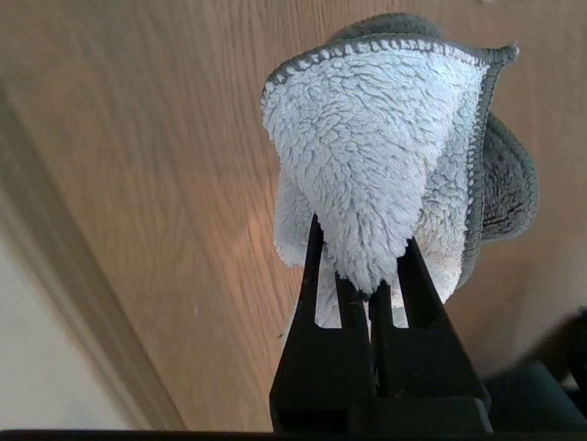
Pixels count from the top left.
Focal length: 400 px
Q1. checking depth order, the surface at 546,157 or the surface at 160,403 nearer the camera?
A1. The surface at 546,157

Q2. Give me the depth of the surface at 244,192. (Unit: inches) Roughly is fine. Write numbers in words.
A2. Sixteen inches

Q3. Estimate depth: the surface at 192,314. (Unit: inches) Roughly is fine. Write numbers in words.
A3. Twenty inches

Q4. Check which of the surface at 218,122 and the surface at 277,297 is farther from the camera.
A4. The surface at 277,297

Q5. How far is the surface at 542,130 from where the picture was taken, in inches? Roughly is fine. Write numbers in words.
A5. Fourteen inches

